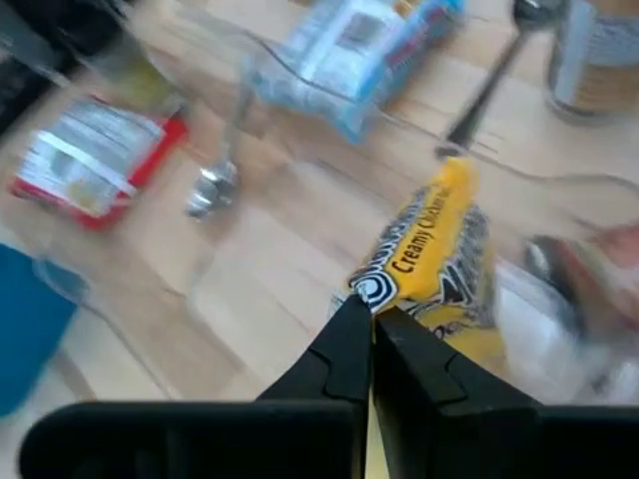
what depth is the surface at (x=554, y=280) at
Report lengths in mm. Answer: 229
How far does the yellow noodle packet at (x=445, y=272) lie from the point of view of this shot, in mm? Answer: 118
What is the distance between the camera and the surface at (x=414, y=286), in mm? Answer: 107
